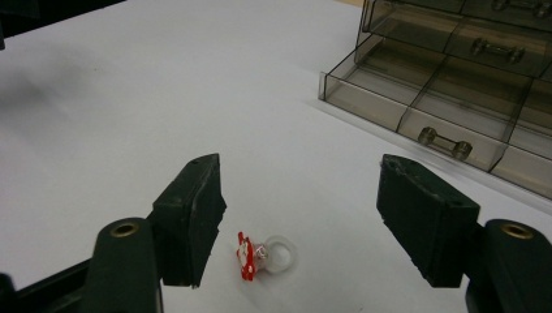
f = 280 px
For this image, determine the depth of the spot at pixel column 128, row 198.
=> 20.4 centimetres.
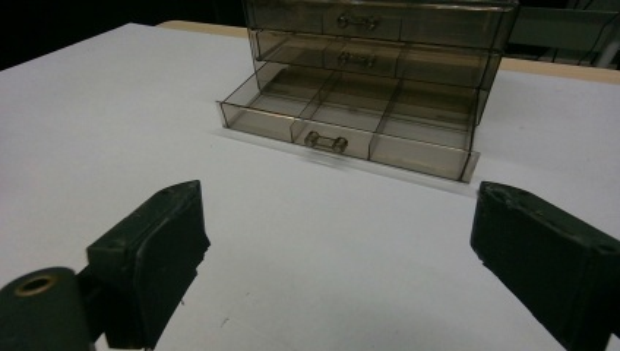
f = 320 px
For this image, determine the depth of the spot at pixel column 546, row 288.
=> 7.1 centimetres.
